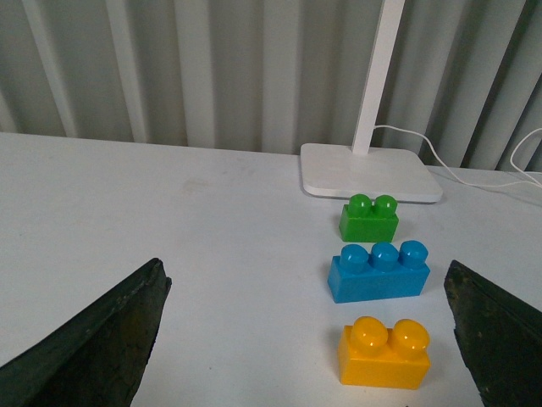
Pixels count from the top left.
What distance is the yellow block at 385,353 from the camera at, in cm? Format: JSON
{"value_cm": 25.4}

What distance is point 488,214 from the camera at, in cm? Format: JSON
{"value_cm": 50.1}

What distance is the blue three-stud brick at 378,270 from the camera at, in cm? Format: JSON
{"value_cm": 33.0}

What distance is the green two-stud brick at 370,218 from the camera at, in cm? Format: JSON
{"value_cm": 40.5}

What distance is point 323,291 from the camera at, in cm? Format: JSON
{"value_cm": 35.8}

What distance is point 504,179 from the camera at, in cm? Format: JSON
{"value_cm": 60.4}

